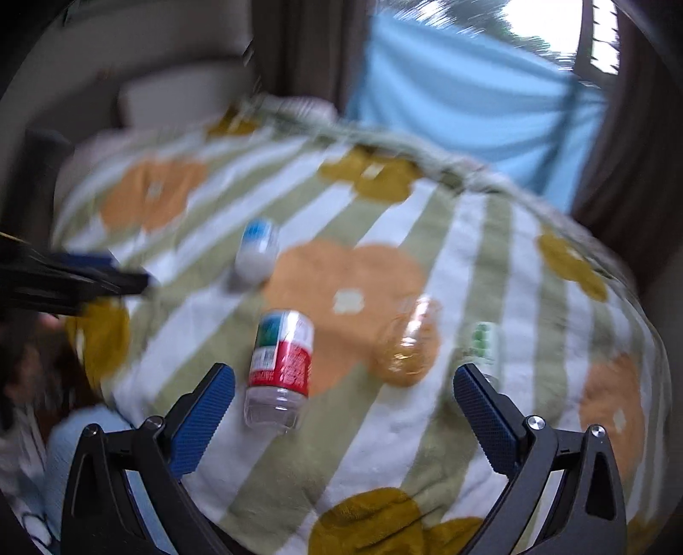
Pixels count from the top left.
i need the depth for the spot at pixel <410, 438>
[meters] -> 0.240 m
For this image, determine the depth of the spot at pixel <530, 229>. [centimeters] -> 49.1 cm
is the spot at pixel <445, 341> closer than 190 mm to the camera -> No
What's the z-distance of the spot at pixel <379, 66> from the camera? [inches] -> 32.7 in
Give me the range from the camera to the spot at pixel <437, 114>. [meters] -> 0.872 m
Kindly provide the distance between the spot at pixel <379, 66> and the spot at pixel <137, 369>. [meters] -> 1.294 m
